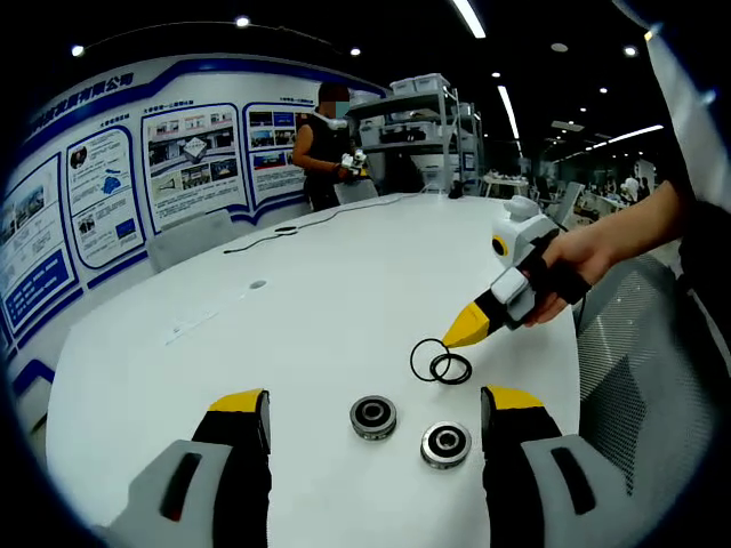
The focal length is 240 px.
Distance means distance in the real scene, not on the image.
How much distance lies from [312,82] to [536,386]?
10.675 ft

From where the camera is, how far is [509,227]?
0.232 metres

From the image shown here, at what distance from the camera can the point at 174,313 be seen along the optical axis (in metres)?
0.408

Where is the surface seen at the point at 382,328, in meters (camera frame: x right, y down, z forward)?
(0.014, 0.068, 0.338)

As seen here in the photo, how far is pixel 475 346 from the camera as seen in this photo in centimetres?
28.2

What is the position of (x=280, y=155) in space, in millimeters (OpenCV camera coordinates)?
(-966, -1309, 2174)

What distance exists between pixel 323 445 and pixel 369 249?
0.527 metres

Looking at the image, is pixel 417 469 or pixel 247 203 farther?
pixel 247 203

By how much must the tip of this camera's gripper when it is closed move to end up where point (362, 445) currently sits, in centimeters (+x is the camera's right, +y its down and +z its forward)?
(-1.2, 9.0, 6.5)

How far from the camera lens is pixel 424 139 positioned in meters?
2.173

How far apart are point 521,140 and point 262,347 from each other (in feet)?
23.789

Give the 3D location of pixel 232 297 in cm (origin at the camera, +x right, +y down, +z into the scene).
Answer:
(-30.3, 3.7, 46.2)

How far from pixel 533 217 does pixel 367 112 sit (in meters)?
2.995

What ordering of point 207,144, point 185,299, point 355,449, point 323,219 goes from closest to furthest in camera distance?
point 355,449 < point 185,299 < point 323,219 < point 207,144

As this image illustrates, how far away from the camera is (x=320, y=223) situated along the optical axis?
1.037 metres

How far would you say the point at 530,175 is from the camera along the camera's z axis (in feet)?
16.240

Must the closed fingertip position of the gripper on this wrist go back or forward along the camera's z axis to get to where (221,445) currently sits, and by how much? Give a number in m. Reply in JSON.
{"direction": "back", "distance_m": 0.058}

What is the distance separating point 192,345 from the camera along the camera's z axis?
1.032ft

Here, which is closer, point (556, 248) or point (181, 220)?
point (556, 248)

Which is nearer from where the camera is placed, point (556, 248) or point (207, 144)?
point (556, 248)

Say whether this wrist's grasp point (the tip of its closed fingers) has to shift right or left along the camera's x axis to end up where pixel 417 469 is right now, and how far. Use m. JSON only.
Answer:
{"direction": "right", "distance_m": 0.034}

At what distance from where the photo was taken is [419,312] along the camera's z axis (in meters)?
0.366

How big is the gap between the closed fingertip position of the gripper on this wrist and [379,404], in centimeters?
10.2

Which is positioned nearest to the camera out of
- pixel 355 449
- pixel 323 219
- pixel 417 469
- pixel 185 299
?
pixel 417 469

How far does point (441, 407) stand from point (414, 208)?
108.8 cm

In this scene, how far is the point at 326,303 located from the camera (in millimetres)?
414

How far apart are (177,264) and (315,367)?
0.899 m
